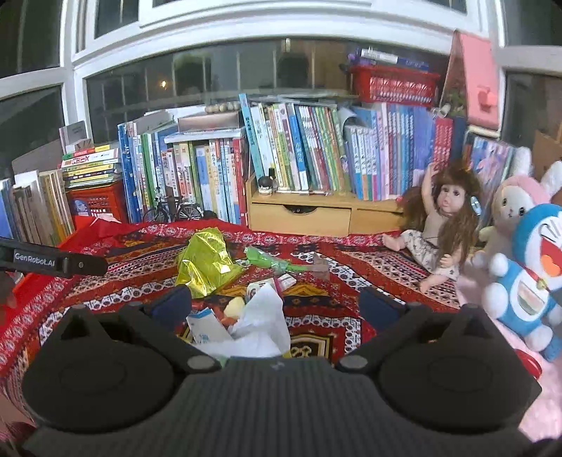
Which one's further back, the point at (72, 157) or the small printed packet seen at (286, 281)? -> The point at (72, 157) is deeper.
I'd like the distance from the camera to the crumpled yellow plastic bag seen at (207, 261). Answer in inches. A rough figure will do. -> Approximately 19 inches.
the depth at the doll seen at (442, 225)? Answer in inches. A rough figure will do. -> The doll seen at (442, 225) sits about 18 inches away.
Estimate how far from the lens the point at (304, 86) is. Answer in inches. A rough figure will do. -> Looks like 29 inches.
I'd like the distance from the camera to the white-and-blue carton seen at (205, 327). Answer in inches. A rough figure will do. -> The white-and-blue carton seen at (205, 327) sits about 15 inches away.
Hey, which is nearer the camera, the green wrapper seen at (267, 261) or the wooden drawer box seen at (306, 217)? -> That's the green wrapper.
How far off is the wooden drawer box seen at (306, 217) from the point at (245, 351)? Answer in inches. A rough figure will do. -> approx 15 inches
